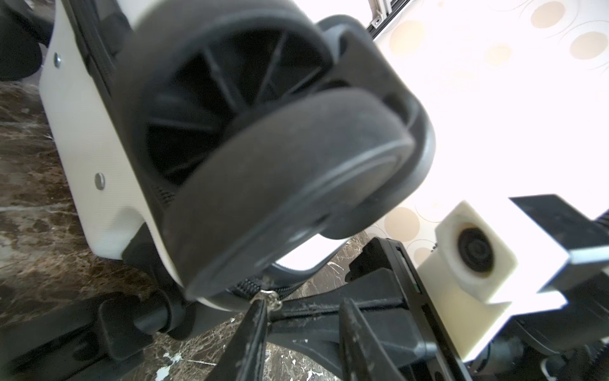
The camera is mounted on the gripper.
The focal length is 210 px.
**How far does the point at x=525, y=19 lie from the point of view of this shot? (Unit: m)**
Approximately 0.552 m.

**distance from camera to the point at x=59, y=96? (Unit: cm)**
16.0 cm.

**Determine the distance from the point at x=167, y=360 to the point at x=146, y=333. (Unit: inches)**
About 2.5 in.

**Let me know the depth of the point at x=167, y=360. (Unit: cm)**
16.1 cm, roughly.

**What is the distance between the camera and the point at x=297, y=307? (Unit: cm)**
11.6 cm or so.

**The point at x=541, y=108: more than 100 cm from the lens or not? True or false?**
false

